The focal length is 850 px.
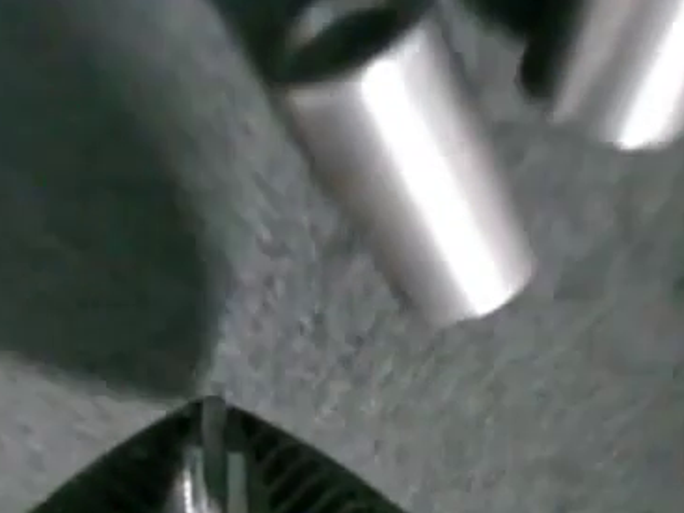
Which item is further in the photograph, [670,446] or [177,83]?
[670,446]

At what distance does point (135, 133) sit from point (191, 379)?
0.045m

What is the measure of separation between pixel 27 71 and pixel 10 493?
0.087 metres

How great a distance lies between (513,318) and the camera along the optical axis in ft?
0.394

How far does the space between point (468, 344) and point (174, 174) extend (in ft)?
0.165

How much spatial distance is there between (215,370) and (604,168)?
0.061 meters

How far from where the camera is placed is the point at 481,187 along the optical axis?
84 millimetres

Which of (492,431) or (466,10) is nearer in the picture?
(466,10)

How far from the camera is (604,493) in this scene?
0.152 m

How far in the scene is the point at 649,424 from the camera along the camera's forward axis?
138 mm

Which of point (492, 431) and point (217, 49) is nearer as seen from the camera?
point (217, 49)

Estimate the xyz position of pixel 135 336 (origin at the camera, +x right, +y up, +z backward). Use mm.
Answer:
(-30, -11, -120)

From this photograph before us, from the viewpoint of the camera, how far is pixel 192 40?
8.9cm

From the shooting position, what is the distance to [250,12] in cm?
8.8

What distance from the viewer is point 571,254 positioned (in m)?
0.112

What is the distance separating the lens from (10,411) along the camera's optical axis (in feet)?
0.428

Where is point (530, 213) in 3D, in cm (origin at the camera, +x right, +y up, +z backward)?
(2.3, 0.5, -10.7)

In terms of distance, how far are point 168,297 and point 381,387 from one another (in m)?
0.036

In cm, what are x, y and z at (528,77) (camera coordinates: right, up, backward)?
(1.8, 1.7, -8.4)

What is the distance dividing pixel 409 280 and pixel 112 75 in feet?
0.127

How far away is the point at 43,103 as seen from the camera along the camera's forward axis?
0.093 metres
